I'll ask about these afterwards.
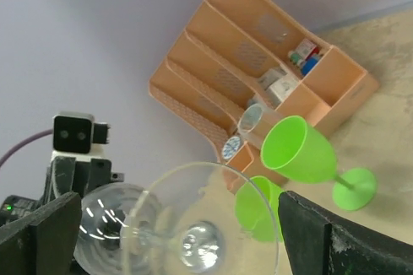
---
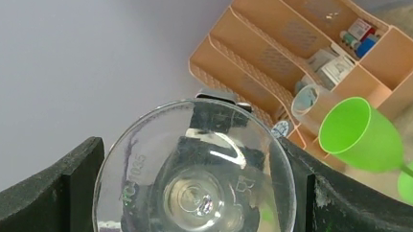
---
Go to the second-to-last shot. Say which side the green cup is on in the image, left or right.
right
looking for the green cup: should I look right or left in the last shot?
right
